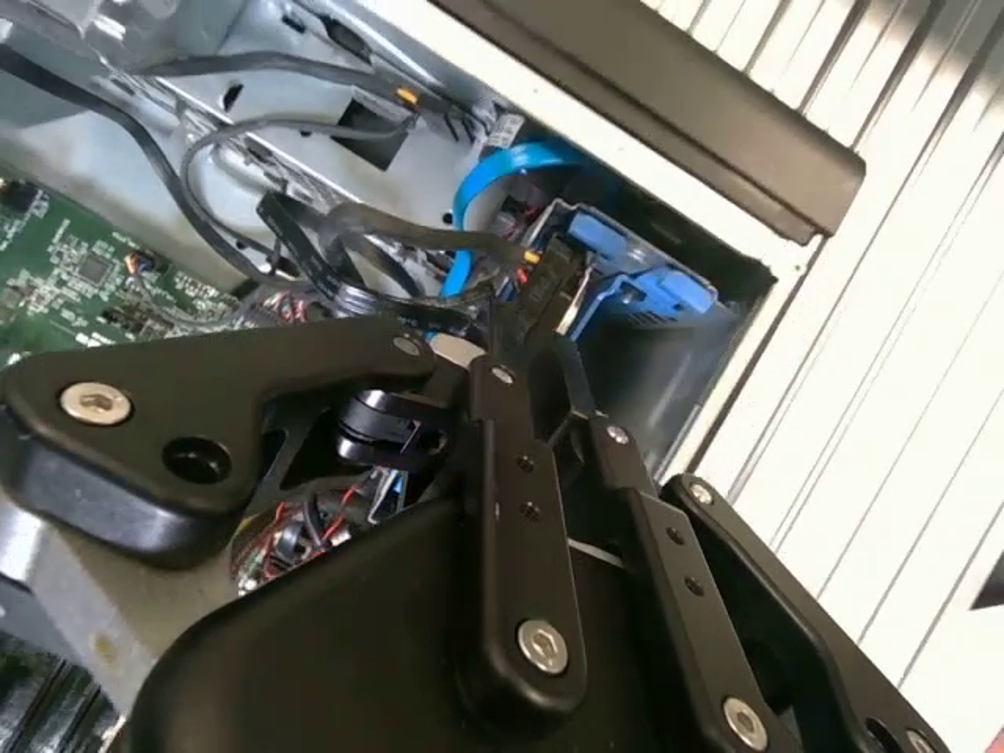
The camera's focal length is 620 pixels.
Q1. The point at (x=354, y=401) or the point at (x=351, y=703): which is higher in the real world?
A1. point at (x=351, y=703)

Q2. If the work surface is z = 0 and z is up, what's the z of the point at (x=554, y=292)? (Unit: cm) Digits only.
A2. 15.0

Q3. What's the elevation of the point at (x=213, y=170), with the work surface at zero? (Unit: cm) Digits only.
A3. 0.0

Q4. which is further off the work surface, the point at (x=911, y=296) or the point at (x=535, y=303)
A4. point at (x=535, y=303)

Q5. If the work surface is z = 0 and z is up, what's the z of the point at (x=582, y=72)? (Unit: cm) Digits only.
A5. 16.6

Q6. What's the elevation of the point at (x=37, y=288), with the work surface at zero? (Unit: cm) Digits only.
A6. 1.5

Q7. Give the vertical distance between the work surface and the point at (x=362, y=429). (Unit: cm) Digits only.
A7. 23.5

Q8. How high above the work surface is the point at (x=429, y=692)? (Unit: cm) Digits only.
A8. 28.1

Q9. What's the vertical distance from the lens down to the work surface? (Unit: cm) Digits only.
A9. 34.1

